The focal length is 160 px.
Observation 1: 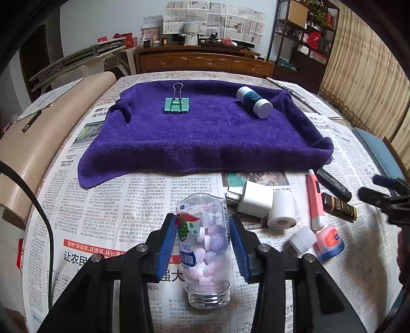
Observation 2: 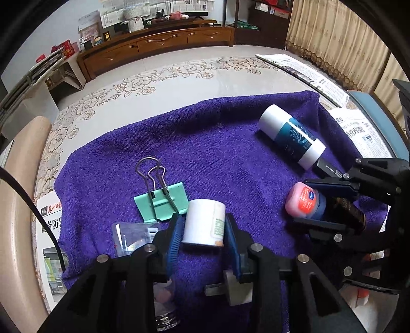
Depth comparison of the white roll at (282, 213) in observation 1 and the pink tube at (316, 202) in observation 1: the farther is the pink tube.
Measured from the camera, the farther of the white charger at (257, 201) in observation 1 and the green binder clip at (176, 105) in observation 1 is the green binder clip.
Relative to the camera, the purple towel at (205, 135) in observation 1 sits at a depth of 215 mm.
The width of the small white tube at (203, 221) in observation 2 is 26 mm.
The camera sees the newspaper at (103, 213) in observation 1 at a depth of 142 mm.
